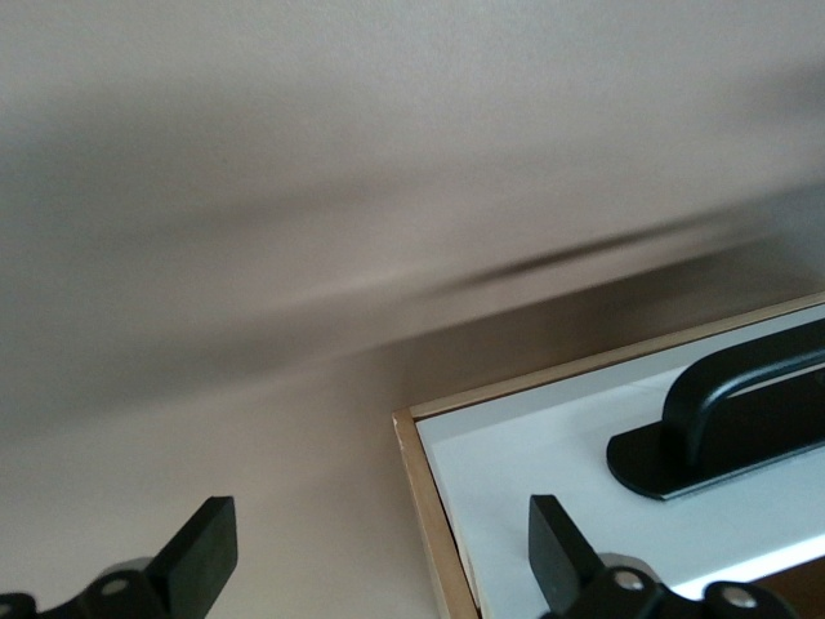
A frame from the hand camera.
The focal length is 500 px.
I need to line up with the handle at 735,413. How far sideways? right 7.2 inches
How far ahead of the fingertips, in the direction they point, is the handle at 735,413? 4.1 inches
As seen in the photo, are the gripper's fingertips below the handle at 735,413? yes
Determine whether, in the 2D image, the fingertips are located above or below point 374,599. above
